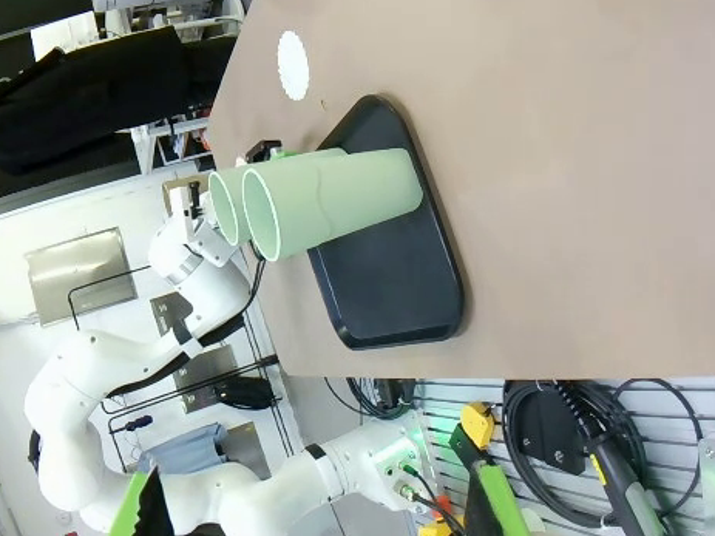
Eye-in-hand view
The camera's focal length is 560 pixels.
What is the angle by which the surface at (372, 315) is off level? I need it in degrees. 1 degree.
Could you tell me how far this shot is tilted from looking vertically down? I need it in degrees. 65 degrees.
